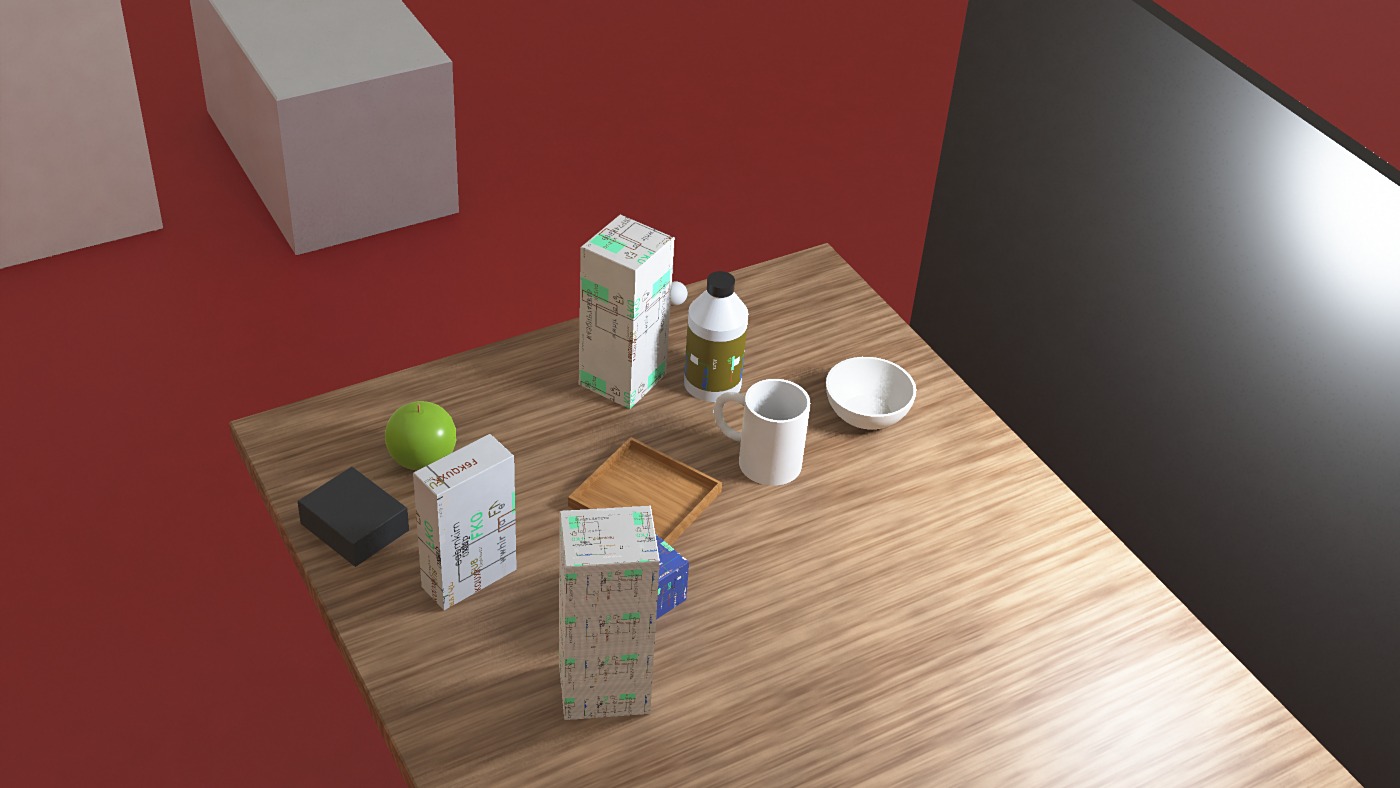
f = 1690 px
(1) Which is nearer to the camera, would you say: the tray at 649,486 or the spot at 594,616? Use a full sentence.
Solution: Of the spot at 594,616 and the tray at 649,486, the one nearer the lens is the spot at 594,616.
(2) I want to know how far the box at 466,520 is from the camera. Roughly is fine. Use a full sentence.
Solution: The box at 466,520 has a depth from the camera of 5 ft.
(3) Please report the distance between the lens and the spot at 667,587. Roughly is fine. Use a full sentence.
Solution: The image puts the spot at 667,587 at a depth of 5 ft.
(4) Pick the farther one: the mug at 769,430 or the spot at 44,770. Use a full sentence.
Solution: Of the mug at 769,430 and the spot at 44,770, the more distant from the viewpoint is the spot at 44,770.
(5) How far off is the mug at 769,430 from the box at 466,520? Roughly is fine. Use a full sentence.
Solution: From the box at 466,520 to the mug at 769,430 it is 1 ft.
(6) Depth to the spot at 411,560, please. Roughly is fine. Use a full sentence.
Solution: Relative to the camera, the spot at 411,560 sits at a depth of 5 ft.
